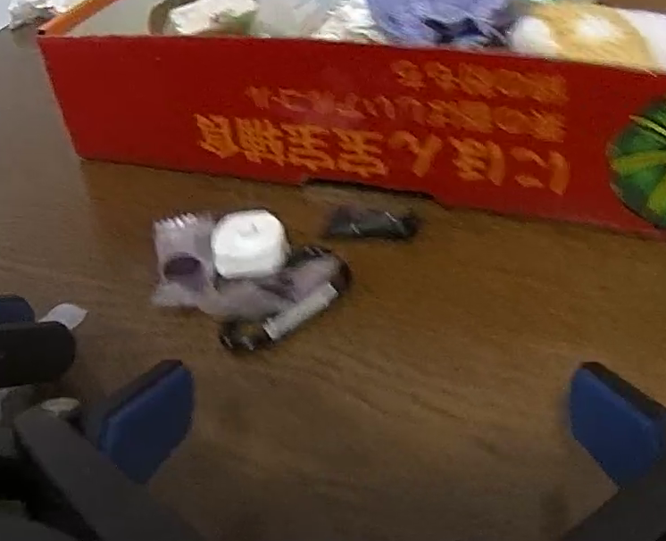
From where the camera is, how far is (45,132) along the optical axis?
1.191ft

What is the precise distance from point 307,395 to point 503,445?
0.061 m

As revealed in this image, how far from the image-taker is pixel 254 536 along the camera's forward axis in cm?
16.9

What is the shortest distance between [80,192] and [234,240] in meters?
0.106

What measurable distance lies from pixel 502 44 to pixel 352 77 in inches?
4.38

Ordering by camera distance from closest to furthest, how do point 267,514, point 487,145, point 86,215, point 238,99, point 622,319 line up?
1. point 267,514
2. point 622,319
3. point 487,145
4. point 238,99
5. point 86,215

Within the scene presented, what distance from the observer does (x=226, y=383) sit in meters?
0.211

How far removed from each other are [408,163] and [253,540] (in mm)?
151

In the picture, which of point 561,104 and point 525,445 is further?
point 561,104

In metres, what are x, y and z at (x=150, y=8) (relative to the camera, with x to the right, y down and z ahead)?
(-0.108, -0.149, 0.353)

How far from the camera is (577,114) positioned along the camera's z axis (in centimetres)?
21.1

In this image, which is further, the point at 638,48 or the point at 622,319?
the point at 638,48

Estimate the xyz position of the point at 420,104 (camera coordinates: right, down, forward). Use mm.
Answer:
(31, -60, 232)

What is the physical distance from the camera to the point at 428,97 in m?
0.228

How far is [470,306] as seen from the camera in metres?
0.223

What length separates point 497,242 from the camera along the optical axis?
0.245 metres

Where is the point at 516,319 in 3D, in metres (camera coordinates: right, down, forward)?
(0.061, 0.017, 0.216)

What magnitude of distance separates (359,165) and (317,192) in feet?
0.089

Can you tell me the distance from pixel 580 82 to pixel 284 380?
13.7 centimetres

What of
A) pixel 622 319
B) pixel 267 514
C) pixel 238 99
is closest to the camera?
pixel 267 514

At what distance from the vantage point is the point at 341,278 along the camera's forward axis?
0.768 ft

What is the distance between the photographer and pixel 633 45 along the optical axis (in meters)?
0.246

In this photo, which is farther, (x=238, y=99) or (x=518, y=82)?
(x=238, y=99)
